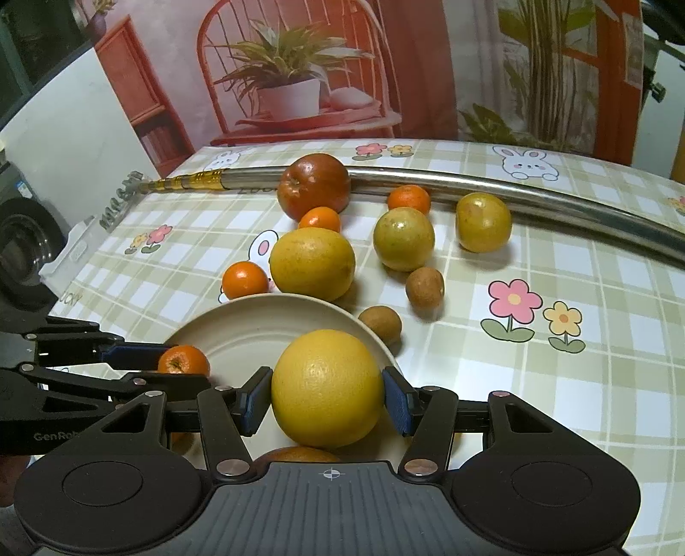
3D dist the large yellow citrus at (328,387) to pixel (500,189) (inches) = 9
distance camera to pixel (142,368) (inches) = 7
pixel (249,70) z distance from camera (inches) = 21
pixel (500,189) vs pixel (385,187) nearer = pixel (500,189)
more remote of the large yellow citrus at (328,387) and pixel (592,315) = pixel (592,315)
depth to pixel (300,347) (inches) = 5
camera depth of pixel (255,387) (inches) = 4
